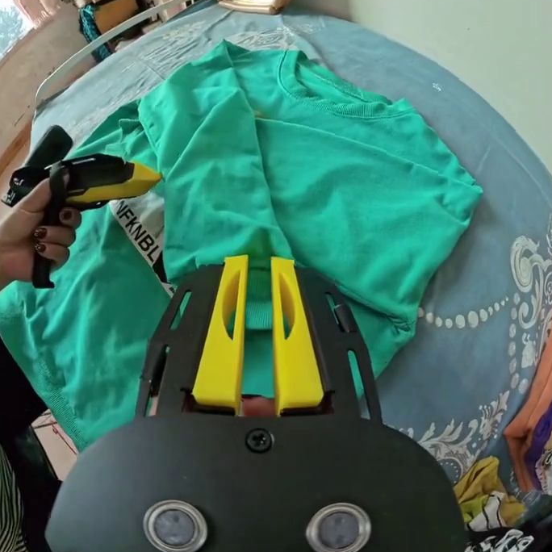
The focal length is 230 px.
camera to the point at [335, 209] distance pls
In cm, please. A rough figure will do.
26
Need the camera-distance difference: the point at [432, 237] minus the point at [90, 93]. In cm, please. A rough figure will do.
-18
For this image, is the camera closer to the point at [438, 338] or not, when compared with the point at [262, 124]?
yep
